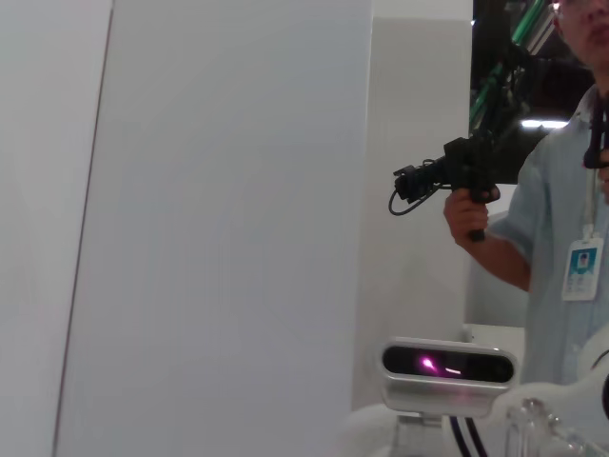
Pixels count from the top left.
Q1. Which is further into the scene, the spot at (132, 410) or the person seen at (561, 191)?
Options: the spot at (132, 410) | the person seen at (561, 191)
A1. the person seen at (561, 191)

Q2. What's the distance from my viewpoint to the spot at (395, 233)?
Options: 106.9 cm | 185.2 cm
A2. 185.2 cm

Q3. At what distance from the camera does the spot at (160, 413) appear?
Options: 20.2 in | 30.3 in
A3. 30.3 in

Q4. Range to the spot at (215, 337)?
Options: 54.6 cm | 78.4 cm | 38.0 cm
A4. 78.4 cm

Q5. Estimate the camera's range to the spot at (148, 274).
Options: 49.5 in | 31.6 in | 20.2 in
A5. 31.6 in

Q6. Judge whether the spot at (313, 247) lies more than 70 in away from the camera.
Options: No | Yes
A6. No

